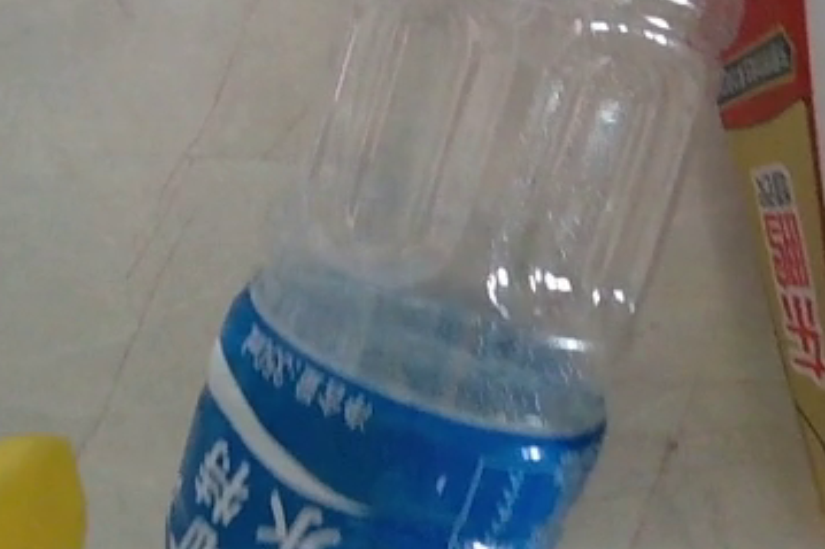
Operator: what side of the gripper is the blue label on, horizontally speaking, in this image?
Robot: Left
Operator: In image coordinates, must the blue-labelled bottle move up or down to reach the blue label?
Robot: Down
